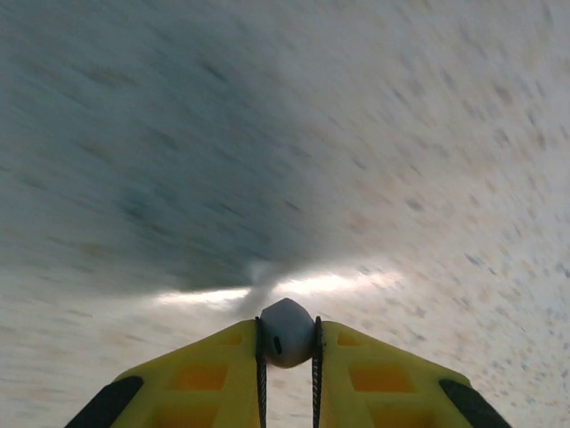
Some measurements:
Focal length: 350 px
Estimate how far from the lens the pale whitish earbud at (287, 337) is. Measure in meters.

~0.085m

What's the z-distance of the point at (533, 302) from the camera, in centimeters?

~13.2cm

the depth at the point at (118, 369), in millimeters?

~110mm

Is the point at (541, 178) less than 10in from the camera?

yes

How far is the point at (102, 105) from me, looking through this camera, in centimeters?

~8.4cm

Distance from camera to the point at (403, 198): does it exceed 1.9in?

yes

